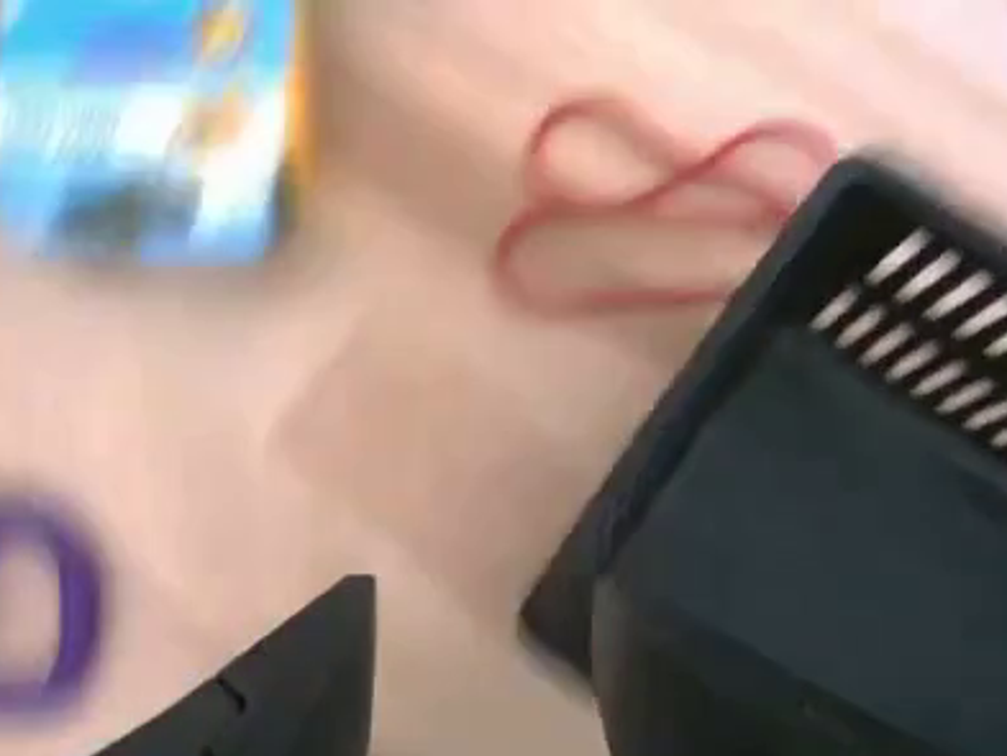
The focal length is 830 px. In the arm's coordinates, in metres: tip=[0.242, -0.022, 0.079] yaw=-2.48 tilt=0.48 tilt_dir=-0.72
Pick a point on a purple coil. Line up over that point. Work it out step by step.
Purple coil: at (14, 516)
Going straight down, the gripper lands at: (501, 587)
Error right in the image ≈ -0.124 m
Error up in the image ≈ 0.017 m
Image right, in the arm's axes = (cos(yaw), sin(yaw)) = (cos(-2.48), sin(-2.48)) = (-0.789, -0.614)
Image up, in the arm's axes = (-sin(yaw), cos(yaw)) = (0.614, -0.789)
Move = error right × image right + error up × image up = -0.124 × (-0.789, -0.614) + 0.017 × (0.614, -0.789) = (0.108, 0.063) m
Target = tip + move = (0.242, -0.022) + (0.108, 0.063) = (0.350, 0.041) m
Distance to move = √(0.108² + 0.063²) = 0.125 m
Lined up before moving (within 0.02 m)? 0.125 ≥ 0.02, so no
